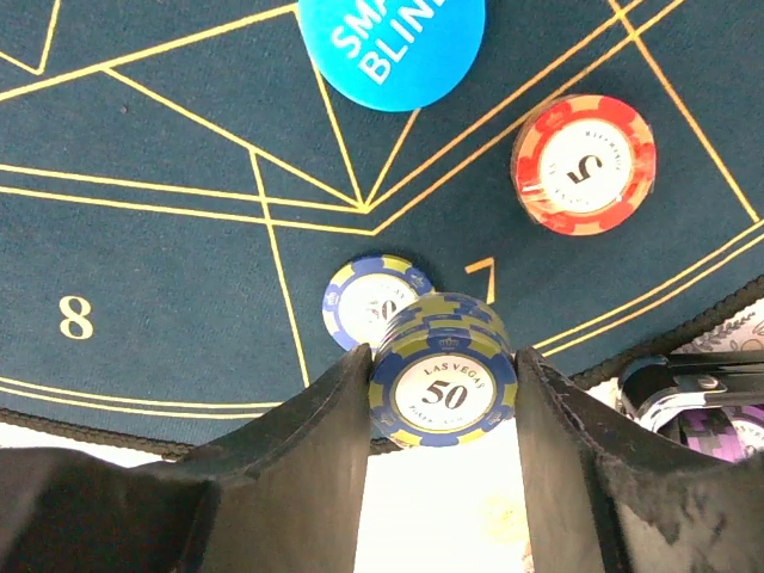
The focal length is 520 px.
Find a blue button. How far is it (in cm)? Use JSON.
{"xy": [394, 48], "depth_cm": 14.1}
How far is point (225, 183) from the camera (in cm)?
16.1
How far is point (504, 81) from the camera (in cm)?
15.1
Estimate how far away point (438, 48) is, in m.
0.141
